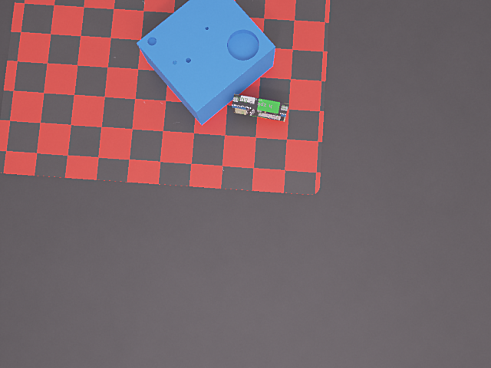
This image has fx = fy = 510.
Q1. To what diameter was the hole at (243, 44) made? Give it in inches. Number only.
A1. 1.6

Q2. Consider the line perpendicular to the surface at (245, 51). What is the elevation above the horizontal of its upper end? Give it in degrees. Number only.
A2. 90

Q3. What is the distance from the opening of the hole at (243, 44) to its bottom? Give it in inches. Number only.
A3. 0.4

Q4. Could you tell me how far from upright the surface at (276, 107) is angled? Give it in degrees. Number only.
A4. 90

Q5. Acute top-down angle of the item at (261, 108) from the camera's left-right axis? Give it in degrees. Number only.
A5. 11

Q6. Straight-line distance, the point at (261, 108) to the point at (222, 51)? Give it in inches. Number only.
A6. 3.5

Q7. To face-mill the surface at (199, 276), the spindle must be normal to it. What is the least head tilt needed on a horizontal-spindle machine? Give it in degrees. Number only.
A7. 90

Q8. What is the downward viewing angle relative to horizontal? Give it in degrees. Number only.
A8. 84

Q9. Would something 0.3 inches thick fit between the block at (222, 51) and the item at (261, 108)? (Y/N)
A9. N

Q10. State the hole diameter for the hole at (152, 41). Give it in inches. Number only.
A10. 0.5

